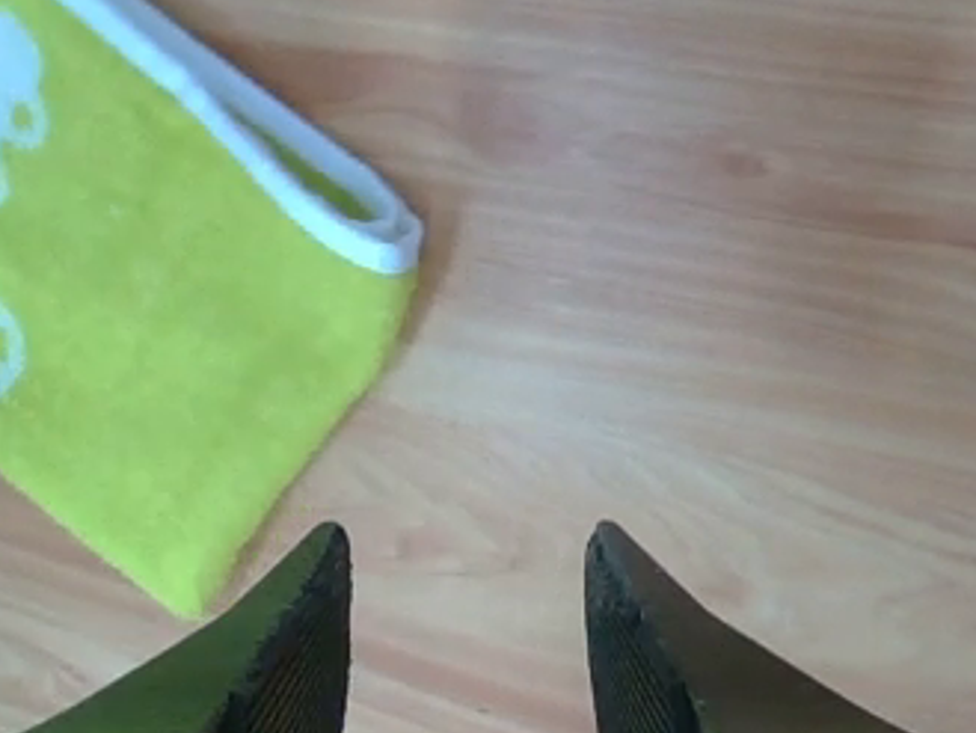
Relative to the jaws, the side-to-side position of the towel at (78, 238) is nine centimetres to the left.
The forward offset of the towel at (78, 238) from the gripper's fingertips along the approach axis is twelve centimetres.
